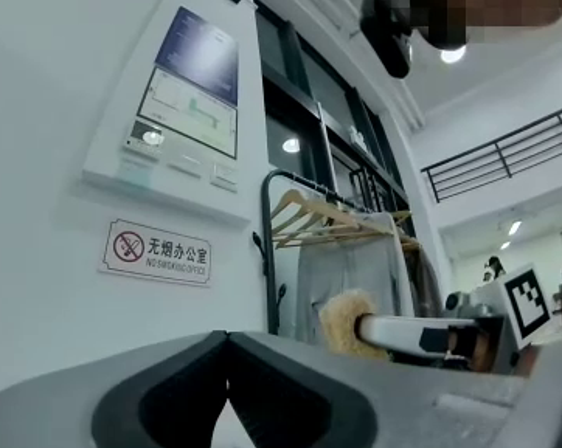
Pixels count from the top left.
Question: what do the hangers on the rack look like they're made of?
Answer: they look like they're made of light-coloured wood.

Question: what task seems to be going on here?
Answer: it's hard to be sure, but a gripper seems to be working near a fuzzy tan thing on a white handle, maybe for some cleaning or brushing.

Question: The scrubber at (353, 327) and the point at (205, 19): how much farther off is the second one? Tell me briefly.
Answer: Roughly 58.1 cm farther from the camera.

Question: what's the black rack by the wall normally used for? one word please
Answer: hanging

